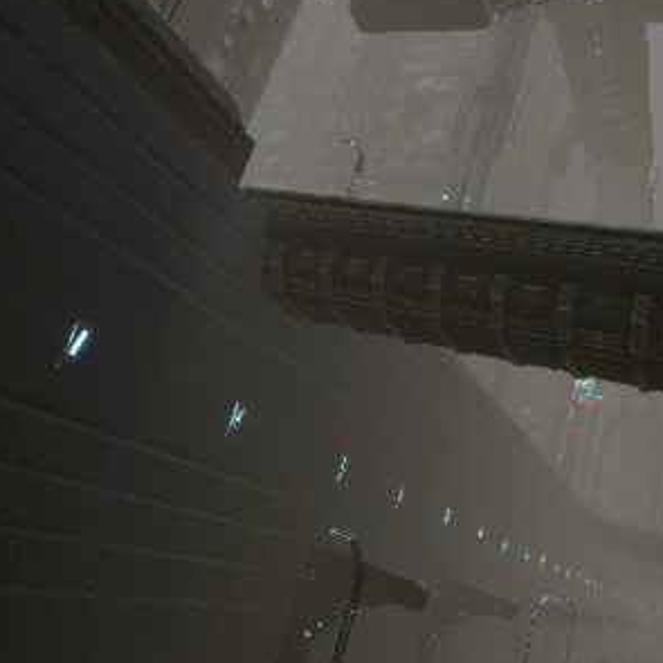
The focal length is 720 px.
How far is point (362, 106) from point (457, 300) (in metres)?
59.5

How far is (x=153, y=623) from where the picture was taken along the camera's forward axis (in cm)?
1682

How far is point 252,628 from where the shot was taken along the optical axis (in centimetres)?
2047

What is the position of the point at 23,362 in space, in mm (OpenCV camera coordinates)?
(-5225, 441, 12629)

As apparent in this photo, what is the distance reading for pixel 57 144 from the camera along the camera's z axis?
470 inches

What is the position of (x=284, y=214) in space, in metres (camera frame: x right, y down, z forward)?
(-1.12, -2.90, 17.15)

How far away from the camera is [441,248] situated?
15007 millimetres

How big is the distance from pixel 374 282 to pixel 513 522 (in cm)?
3229

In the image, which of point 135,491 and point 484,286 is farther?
point 135,491

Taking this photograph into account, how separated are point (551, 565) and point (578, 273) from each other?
49004 mm

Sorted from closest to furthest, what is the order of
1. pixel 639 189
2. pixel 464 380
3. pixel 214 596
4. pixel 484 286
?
pixel 484 286, pixel 214 596, pixel 464 380, pixel 639 189

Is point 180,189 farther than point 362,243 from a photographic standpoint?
No

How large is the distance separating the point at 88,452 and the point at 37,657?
3.75 meters

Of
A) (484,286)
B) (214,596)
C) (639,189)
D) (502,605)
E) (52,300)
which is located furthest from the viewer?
(639,189)

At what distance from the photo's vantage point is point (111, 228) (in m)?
13.3

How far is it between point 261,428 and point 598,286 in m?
9.55

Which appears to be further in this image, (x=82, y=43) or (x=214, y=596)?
(x=214, y=596)

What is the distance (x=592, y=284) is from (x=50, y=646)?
40.2 feet

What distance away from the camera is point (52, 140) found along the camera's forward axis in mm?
11875

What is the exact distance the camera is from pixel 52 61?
1160 cm

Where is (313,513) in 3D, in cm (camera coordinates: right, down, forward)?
(-49, 515, 2225)

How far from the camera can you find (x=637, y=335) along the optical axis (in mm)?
13106

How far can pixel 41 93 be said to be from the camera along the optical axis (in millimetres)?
11451
